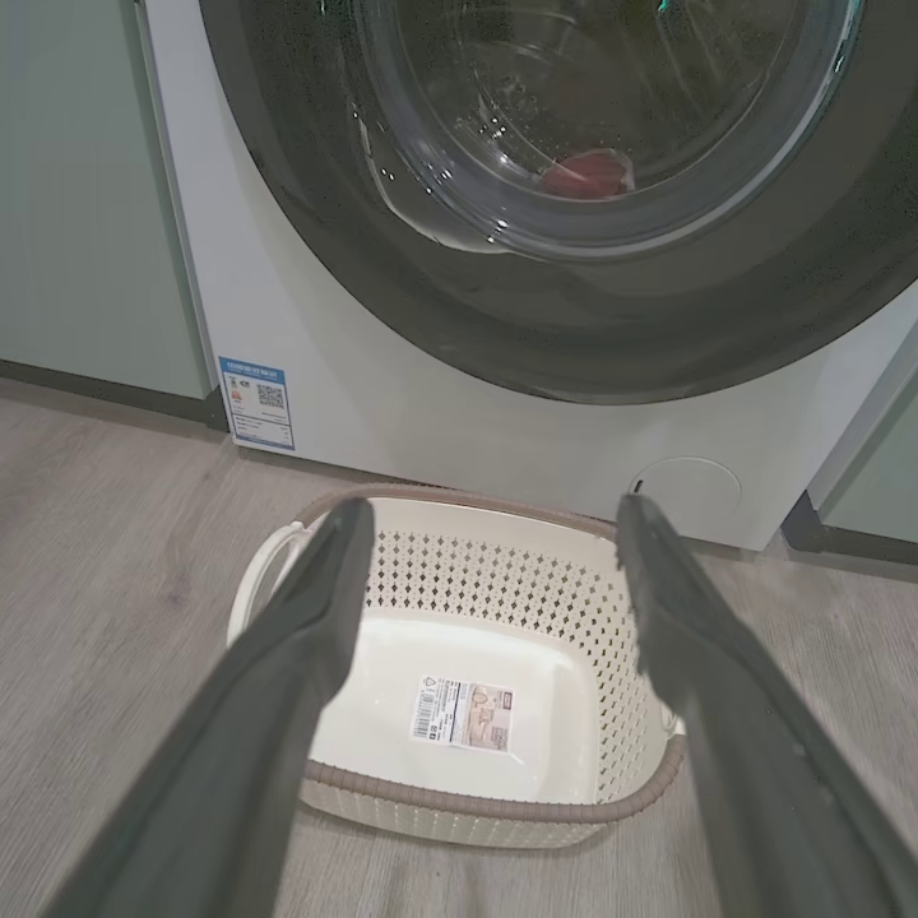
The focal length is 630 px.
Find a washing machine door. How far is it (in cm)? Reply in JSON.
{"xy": [594, 344], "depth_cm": 50.6}
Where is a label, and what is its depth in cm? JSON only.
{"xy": [466, 713], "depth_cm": 54.2}
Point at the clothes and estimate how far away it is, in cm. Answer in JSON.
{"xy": [588, 172], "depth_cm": 47.1}
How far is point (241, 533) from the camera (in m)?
0.667
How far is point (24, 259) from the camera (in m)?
0.588
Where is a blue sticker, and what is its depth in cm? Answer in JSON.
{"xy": [256, 400], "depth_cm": 66.7}
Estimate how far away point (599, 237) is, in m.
0.484
